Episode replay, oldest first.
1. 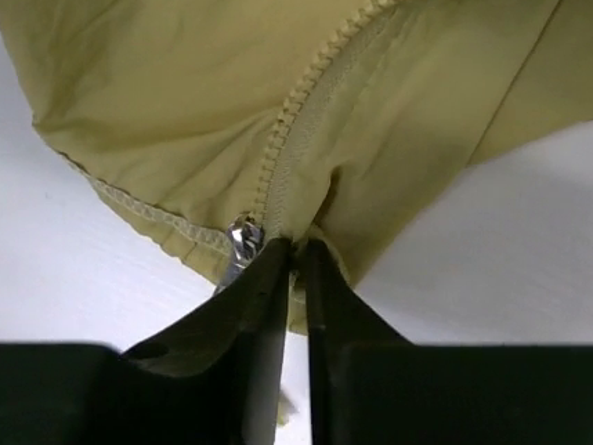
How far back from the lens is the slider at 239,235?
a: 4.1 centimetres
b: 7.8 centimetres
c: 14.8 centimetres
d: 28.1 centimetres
c
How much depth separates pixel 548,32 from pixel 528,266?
2.7 centimetres
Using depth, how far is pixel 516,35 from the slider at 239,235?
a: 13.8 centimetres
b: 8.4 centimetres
b
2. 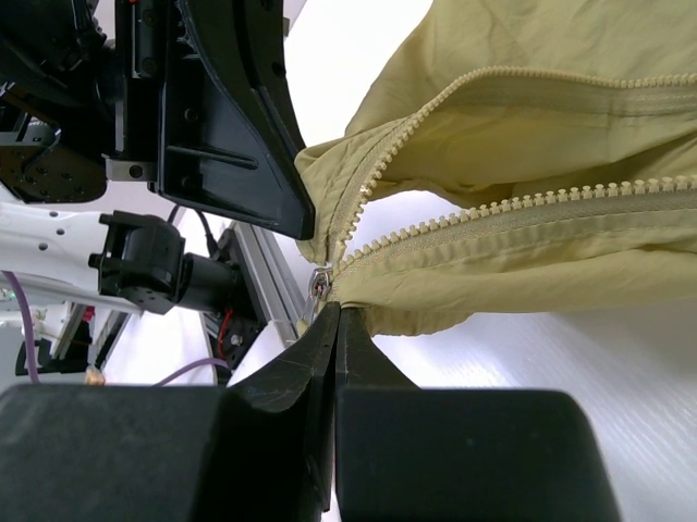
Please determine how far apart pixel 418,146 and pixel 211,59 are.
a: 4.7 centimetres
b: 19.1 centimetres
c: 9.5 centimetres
c
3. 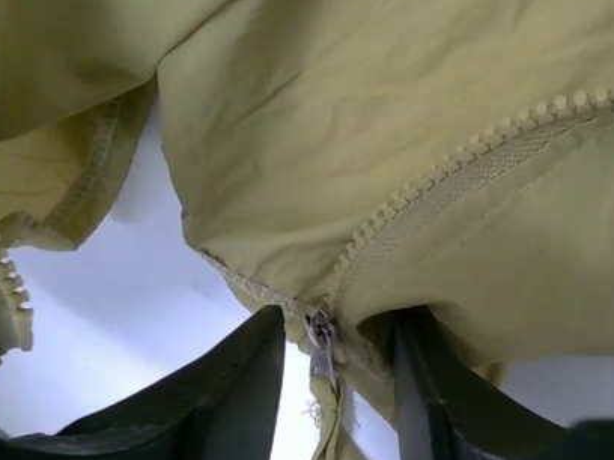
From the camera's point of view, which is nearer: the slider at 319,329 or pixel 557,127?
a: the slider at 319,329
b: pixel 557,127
b
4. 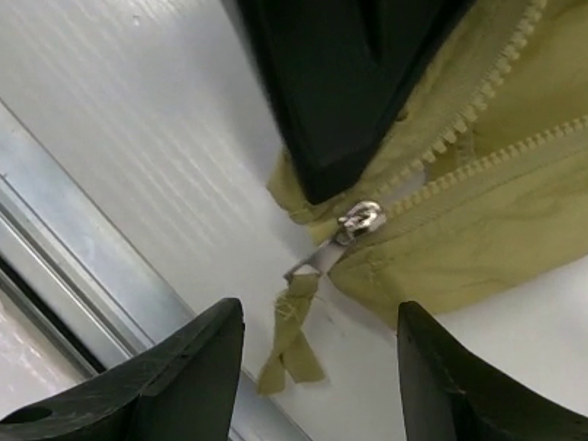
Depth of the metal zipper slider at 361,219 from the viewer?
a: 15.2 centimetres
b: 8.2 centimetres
a
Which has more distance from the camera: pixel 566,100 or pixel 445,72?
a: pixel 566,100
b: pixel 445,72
a
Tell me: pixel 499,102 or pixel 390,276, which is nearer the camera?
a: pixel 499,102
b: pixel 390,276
b
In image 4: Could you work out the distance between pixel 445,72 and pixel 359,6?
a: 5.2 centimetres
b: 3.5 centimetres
a
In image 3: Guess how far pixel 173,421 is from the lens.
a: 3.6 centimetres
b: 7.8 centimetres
b
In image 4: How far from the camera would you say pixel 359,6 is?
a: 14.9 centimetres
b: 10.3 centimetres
b
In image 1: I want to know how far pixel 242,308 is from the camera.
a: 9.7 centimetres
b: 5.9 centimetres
a
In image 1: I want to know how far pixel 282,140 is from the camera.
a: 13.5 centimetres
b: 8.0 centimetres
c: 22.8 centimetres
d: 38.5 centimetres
a
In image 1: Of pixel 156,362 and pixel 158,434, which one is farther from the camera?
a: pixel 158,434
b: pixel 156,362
b
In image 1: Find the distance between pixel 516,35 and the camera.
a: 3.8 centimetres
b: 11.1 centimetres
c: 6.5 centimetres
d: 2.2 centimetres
b
